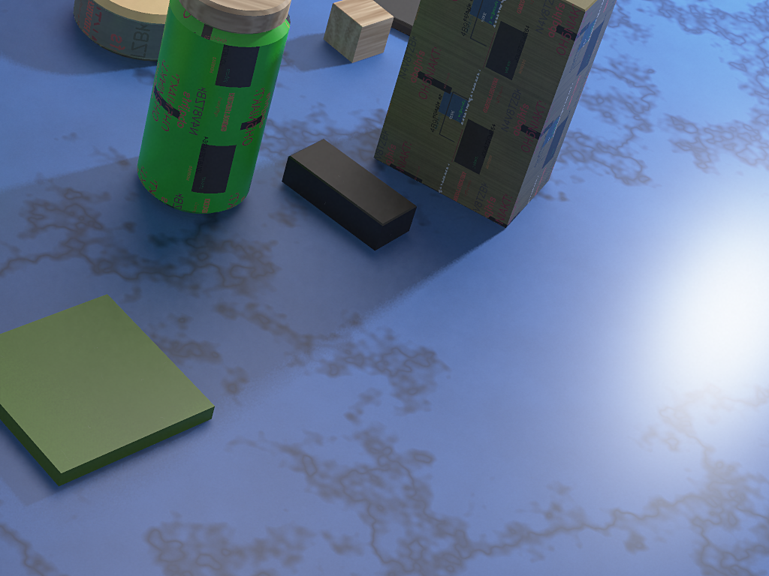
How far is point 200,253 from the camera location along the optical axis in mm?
1043

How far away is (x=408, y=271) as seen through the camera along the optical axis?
1.075m

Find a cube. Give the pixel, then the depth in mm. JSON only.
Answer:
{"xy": [358, 28], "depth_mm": 1206}

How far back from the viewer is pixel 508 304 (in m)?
1.074

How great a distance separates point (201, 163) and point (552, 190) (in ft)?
0.802

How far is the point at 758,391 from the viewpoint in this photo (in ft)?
3.509

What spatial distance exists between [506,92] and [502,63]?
0.060 ft

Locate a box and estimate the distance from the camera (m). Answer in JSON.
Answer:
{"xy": [348, 194], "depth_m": 1.082}

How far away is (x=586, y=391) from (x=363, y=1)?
0.335 meters

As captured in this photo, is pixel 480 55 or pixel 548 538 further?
pixel 480 55

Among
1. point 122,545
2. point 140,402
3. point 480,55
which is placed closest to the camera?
point 122,545

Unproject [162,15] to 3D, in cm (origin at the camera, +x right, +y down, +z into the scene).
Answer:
(-13.6, -16.7, 114.8)

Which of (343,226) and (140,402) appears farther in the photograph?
(343,226)

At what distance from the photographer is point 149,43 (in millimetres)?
1155

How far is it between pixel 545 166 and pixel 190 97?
244 millimetres

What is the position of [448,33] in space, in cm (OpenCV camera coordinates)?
(3.7, -14.6, 107.7)

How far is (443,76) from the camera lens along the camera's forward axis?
1.094m

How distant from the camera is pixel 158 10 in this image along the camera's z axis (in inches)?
45.27

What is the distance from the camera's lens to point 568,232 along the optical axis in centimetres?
114.0
